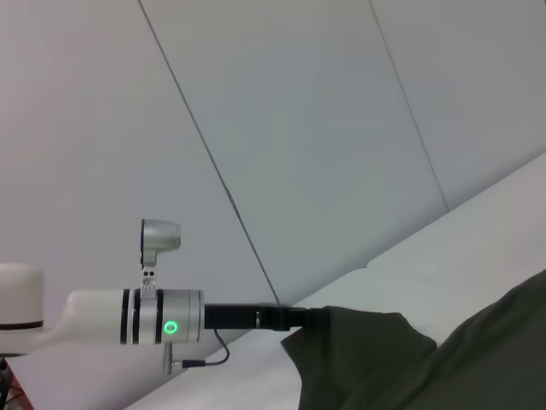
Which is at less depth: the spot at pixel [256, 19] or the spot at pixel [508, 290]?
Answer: The spot at pixel [508, 290].
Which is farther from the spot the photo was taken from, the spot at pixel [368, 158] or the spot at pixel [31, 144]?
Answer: The spot at pixel [368, 158].
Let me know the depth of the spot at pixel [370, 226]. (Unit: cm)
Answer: About 94.8 cm.
